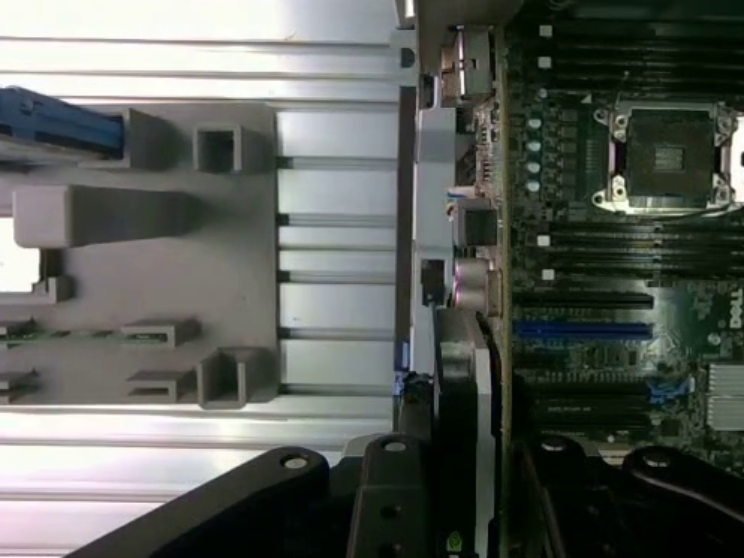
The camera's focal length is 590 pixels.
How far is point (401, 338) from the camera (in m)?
0.402
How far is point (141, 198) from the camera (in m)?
0.342
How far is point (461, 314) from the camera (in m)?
0.140
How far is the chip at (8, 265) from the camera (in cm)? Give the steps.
Physical size ≈ 5.0 cm
Endpoints: (8, 217), (8, 292)
Size in the image = 292 − 217 = 75 px
Depth = focal length × physical size / size in the image = 590 × 5.0 / 75 = 39.3 cm
